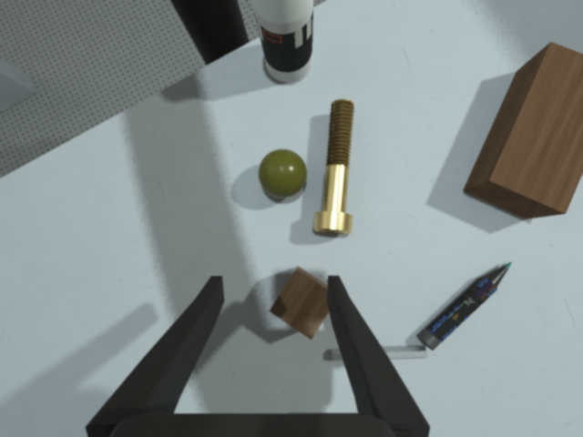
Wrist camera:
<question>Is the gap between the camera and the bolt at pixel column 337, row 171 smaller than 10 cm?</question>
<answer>no</answer>
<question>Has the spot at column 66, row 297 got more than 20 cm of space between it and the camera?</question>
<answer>yes</answer>
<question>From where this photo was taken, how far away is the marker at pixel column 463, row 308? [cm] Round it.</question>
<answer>23 cm from the camera.</answer>
